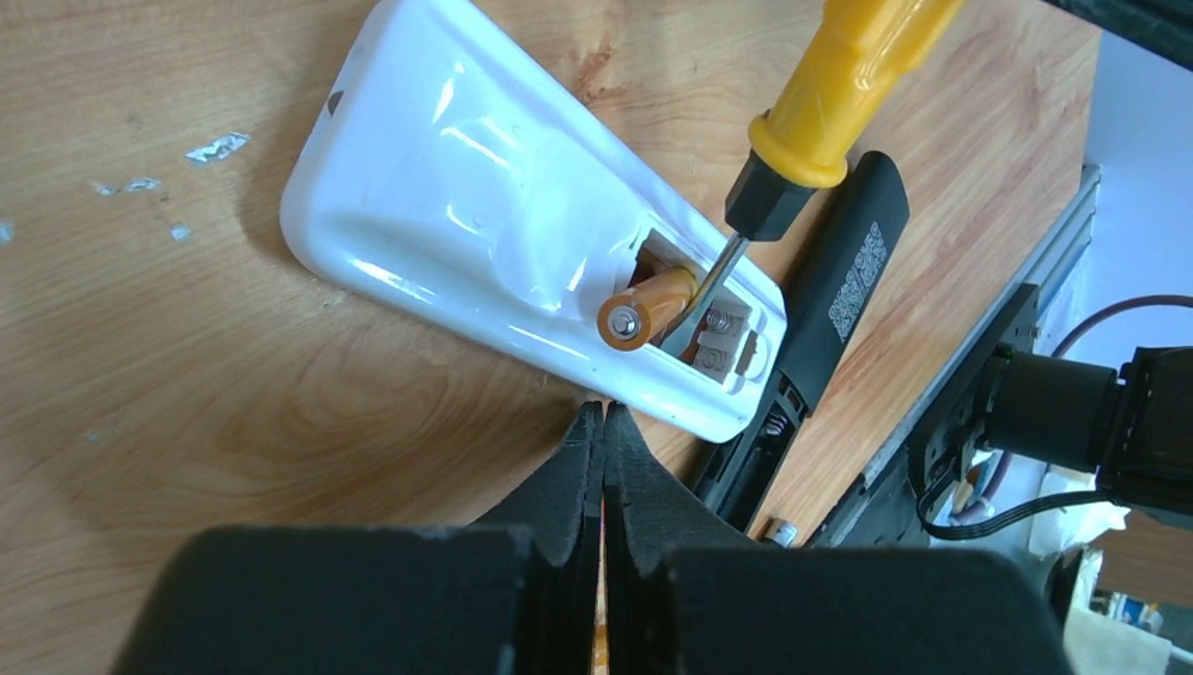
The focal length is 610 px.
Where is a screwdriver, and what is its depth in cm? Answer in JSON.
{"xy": [875, 35], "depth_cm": 8.9}
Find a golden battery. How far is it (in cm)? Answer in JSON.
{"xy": [643, 308], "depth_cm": 12.0}
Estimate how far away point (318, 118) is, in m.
0.090
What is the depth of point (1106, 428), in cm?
32.4
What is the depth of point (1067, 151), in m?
0.449
